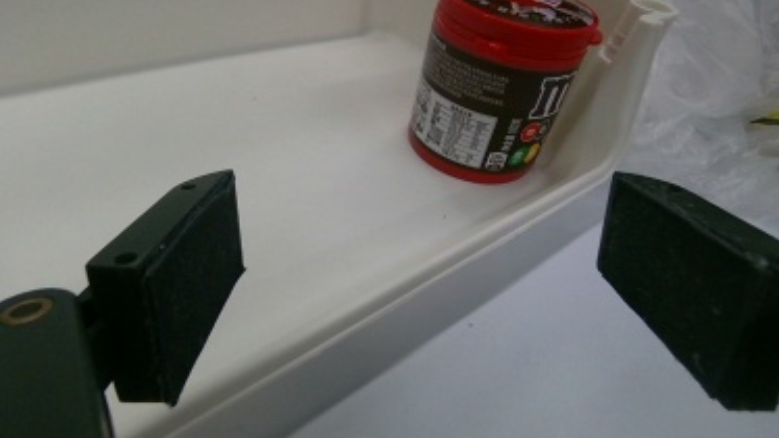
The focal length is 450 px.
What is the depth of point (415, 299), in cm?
15.8
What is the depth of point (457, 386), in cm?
13.8
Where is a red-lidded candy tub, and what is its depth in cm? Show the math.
Position in the image: (494, 84)
Edge pixels: (424, 60), (562, 100)
Apparent size = √((562 - 424)² + (100 - 60)²) = 144 px
Real size ≈ 6.0 cm
Distance = focal length × real size / apparent size = 450 × 6.0 / 144 = 18.8 cm
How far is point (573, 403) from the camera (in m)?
0.138
